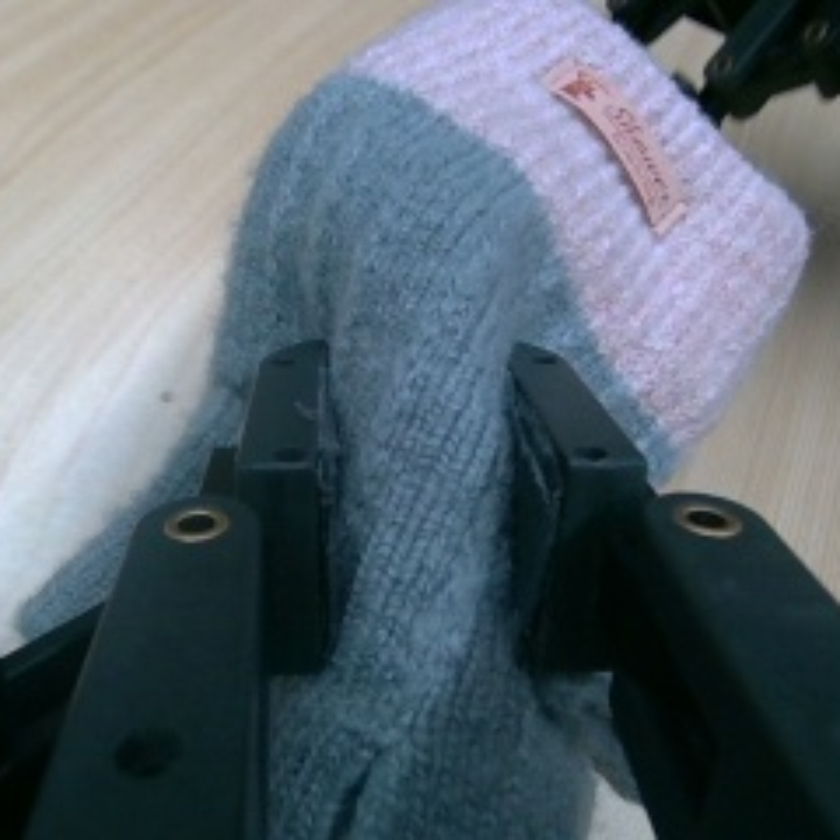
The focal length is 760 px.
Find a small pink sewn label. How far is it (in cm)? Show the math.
Location: (575, 82)
Opposite edges: (564, 60), (680, 218)
Apparent span = sqrt((680 - 564)^2 + (218 - 60)^2) = 196 px
Physical span ≈ 3.1 cm
Distance = focal length * physical span / apparent span = 760 * 3.1 / 196 = 12.0 cm
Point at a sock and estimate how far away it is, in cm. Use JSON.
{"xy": [453, 236], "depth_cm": 9.8}
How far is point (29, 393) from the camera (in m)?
0.22
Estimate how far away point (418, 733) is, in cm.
8.4
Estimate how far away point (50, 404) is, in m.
0.22
